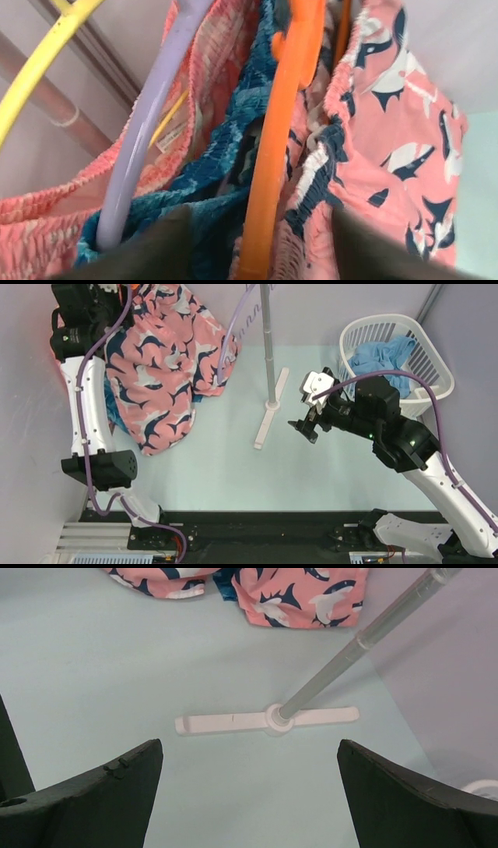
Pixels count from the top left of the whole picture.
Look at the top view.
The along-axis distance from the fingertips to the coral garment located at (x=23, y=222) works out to 0.7 in.
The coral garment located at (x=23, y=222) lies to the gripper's left.
